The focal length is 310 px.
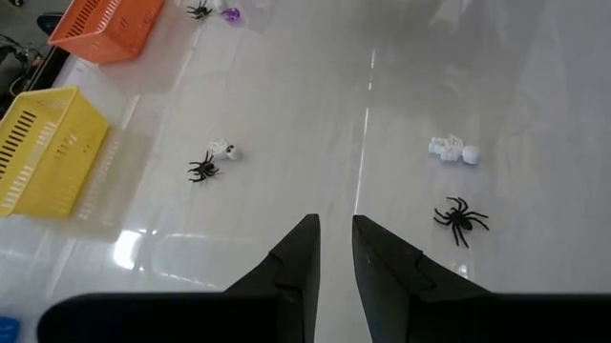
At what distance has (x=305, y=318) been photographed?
6.2 cm

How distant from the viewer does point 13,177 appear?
372mm

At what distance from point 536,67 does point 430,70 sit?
76mm

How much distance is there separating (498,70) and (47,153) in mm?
429

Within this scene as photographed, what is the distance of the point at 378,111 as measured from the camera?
0.26 meters

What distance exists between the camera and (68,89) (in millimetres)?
345

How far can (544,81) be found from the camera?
22.6 cm

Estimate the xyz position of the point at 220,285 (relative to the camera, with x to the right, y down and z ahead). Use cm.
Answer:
(-7.1, 8.9, 24.8)

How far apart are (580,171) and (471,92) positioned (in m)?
0.09

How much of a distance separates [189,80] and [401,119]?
0.845ft

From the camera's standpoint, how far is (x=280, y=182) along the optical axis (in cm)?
26.7

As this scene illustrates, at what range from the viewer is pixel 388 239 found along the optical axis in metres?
0.08

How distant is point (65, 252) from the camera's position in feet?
1.06

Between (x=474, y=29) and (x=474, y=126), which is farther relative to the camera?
(x=474, y=29)

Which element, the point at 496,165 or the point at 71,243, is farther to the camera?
the point at 71,243

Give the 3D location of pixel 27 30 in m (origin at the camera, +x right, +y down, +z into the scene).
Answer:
(-2.582, -1.320, 2.815)

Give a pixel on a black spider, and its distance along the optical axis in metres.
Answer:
(461,219), 0.207 metres

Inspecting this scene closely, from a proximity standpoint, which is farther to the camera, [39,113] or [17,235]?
[39,113]
